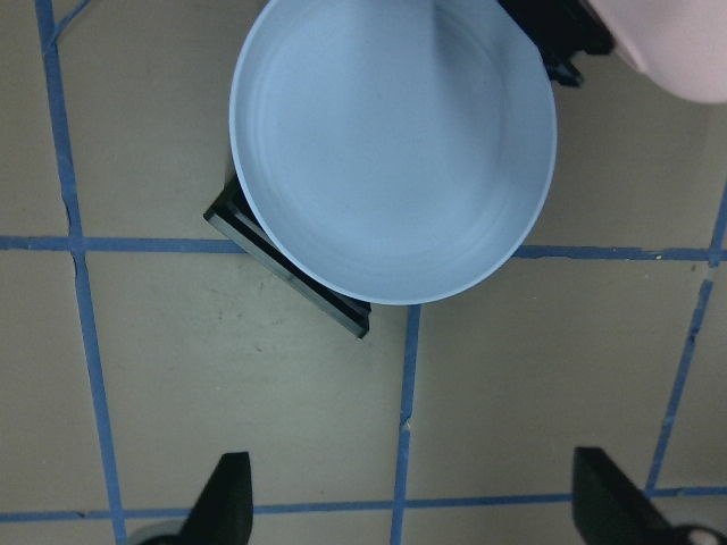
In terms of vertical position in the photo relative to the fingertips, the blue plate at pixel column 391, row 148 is further up.
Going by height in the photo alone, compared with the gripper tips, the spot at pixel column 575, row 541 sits lower.
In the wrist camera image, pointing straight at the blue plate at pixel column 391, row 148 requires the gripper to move up.
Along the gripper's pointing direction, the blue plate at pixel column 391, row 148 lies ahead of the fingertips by 18.5 centimeters.
